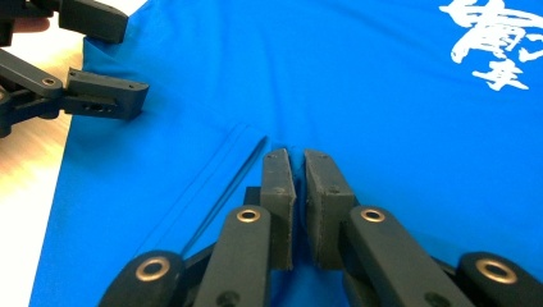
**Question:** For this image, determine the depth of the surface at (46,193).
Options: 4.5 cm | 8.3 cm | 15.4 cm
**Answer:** 15.4 cm

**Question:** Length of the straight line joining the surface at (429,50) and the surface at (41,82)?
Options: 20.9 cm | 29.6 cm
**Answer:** 20.9 cm

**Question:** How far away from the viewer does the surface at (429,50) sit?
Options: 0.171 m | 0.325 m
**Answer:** 0.171 m

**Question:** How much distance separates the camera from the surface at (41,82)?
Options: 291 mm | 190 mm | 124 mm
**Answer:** 124 mm

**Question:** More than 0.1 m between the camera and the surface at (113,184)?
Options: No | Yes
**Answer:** Yes

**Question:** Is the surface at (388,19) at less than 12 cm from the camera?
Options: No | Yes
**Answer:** No

